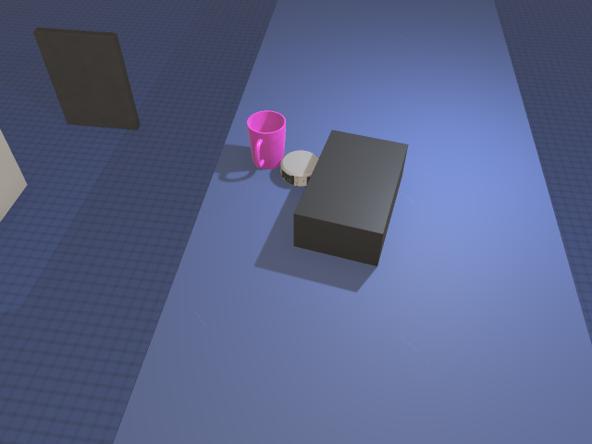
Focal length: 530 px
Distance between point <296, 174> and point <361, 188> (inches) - 6.5 in
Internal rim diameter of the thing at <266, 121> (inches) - 3.0 in
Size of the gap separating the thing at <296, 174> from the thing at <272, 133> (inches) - 0.4 in
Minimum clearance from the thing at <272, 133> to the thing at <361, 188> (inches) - 3.6 in
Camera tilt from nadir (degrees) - 44 deg
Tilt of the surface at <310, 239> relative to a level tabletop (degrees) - 90 deg
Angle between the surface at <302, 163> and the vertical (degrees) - 90 deg
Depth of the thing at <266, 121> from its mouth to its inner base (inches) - 3.7 in
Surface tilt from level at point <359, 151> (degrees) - 0 deg
